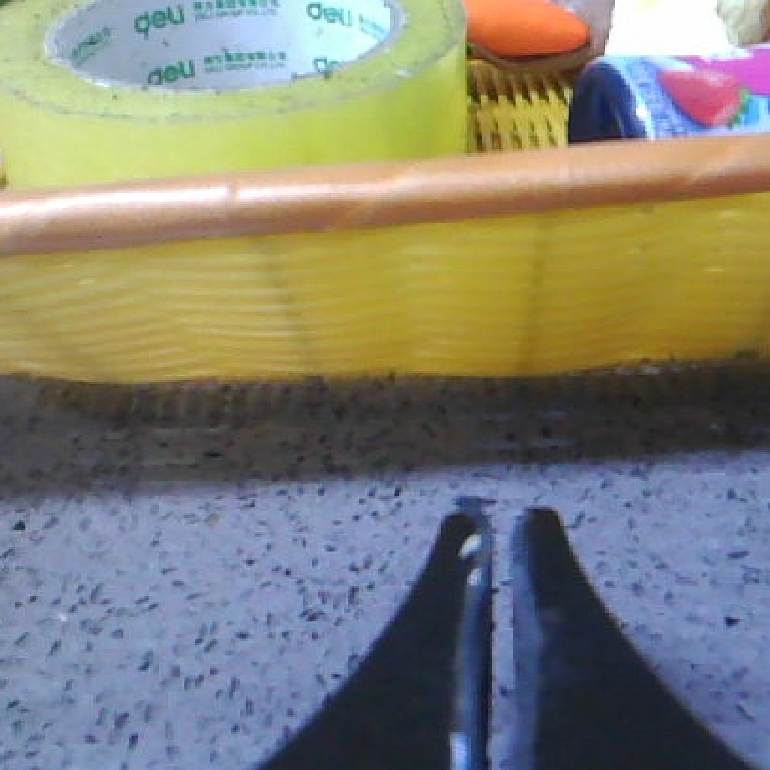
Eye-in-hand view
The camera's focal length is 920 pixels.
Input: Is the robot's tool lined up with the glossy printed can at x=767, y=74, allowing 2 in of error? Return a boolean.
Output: false
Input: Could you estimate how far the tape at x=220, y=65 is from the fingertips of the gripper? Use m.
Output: The gap is 0.194 m.
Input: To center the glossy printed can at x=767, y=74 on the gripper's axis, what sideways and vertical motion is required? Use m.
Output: Move 0.060 m right and 0.051 m up.
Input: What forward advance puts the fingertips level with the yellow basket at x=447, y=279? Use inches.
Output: 1.7 in.
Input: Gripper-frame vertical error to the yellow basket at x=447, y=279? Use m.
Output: Shift 0.025 m up.
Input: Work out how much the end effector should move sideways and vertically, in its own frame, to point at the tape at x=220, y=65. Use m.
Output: Go 0.074 m left and 0.047 m up.
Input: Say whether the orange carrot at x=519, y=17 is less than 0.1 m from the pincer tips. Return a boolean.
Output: false
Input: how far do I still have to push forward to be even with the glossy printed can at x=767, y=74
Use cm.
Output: Approx. 10.6 cm.
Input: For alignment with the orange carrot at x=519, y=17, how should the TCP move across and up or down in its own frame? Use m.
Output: Go 0.012 m right and 0.058 m up.
